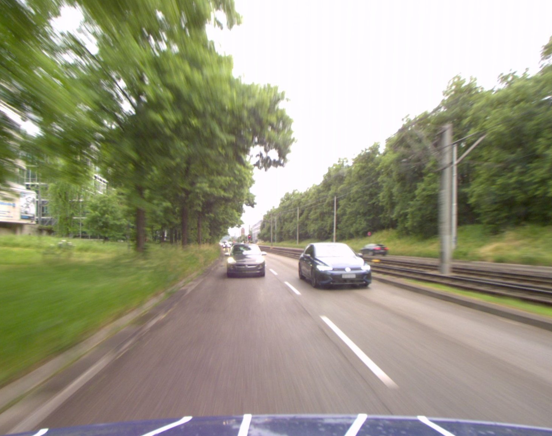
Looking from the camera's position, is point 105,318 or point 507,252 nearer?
point 105,318

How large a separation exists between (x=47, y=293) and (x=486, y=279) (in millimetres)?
16121

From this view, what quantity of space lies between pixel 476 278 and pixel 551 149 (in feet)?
68.2

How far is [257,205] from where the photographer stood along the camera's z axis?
3120 centimetres

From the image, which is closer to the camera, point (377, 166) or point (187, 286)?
point (187, 286)

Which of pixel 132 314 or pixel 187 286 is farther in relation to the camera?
pixel 187 286

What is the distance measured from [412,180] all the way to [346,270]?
1530 inches

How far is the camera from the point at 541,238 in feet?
91.9

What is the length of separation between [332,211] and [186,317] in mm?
67521

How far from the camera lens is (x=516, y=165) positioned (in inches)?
1230

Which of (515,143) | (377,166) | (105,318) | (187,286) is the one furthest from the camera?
(377,166)

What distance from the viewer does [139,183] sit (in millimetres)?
9065

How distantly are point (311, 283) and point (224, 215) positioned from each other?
1092 inches

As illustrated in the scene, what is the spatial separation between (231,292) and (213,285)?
234 centimetres

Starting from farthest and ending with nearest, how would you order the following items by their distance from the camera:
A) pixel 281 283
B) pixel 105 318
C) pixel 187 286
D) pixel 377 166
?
pixel 377 166 > pixel 281 283 > pixel 187 286 > pixel 105 318

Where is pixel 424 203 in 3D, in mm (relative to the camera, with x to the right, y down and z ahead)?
(17163, -1583, 42062)

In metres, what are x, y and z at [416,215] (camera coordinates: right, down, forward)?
(15.83, -0.16, 40.61)

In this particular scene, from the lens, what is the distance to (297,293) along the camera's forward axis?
10.6 m

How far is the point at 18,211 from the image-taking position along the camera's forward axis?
43.2 m

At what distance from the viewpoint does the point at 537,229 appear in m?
29.0

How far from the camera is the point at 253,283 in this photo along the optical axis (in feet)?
43.6

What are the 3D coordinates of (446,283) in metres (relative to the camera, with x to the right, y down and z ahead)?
(6.66, 2.63, 13.93)

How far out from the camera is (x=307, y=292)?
10636 millimetres
